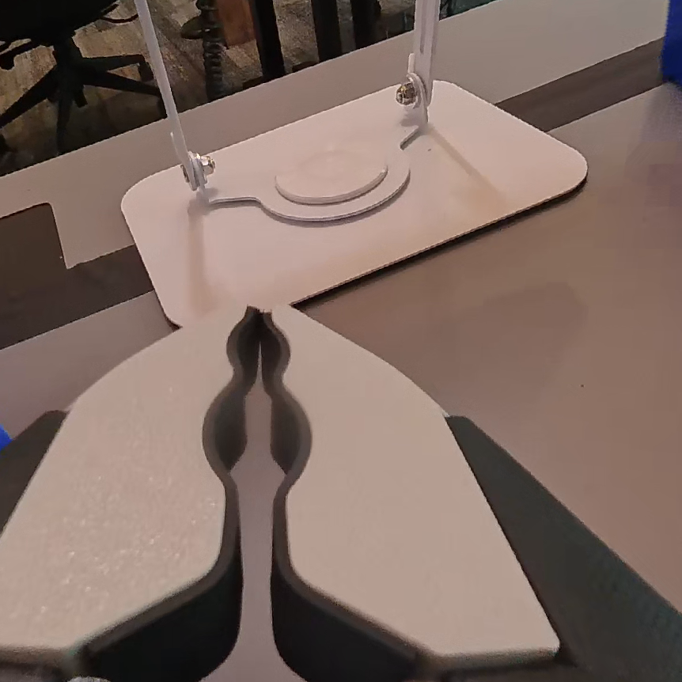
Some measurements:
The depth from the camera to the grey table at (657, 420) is 9 inches.
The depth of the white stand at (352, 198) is 13 inches.
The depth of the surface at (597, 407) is 9 inches.
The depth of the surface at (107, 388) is 4 inches.
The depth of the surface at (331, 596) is 3 inches.
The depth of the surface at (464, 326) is 11 inches.
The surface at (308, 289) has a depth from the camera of 12 inches.
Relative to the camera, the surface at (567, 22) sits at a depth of 19 inches.
